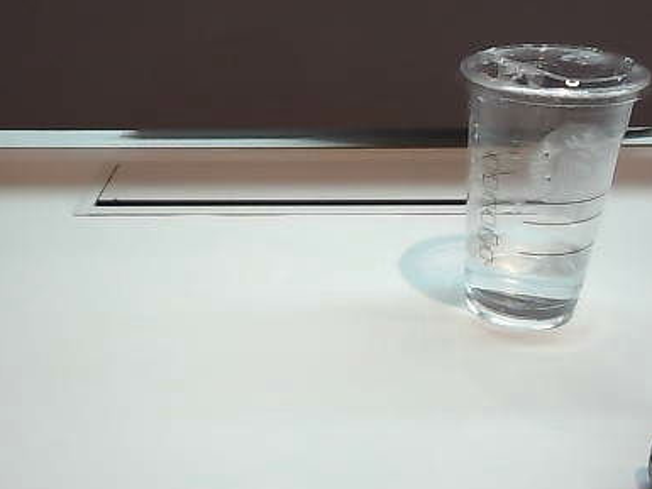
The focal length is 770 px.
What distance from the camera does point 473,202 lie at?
0.448m

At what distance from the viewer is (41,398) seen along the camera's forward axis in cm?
39.1

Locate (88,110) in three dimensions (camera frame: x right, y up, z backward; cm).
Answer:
(-22.5, 12.7, -71.8)

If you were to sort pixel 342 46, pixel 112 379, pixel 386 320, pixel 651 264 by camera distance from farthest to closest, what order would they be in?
pixel 342 46
pixel 651 264
pixel 386 320
pixel 112 379

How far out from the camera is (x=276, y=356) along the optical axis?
1.409 feet

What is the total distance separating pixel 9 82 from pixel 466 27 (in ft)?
1.382

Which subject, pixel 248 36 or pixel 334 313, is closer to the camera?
pixel 334 313

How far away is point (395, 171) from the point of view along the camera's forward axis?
0.689 metres

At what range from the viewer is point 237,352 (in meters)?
0.430

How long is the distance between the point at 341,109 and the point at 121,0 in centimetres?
22.1

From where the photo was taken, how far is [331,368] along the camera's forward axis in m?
0.420

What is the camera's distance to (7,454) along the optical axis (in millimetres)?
354

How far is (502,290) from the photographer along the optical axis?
45.0 centimetres

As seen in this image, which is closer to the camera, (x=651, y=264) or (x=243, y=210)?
(x=651, y=264)

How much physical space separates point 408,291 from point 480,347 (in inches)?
2.77

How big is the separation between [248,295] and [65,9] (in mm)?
351

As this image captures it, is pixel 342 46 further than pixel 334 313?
Yes

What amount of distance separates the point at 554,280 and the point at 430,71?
12.52 inches

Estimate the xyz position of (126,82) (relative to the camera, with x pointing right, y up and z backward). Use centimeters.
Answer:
(-18.6, 15.1, -70.4)

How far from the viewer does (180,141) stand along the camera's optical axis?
0.738 m

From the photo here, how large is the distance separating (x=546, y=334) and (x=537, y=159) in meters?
0.110

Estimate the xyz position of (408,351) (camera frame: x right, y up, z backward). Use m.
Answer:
(0.046, -0.060, -0.435)

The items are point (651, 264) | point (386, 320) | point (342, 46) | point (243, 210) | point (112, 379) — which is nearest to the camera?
point (112, 379)
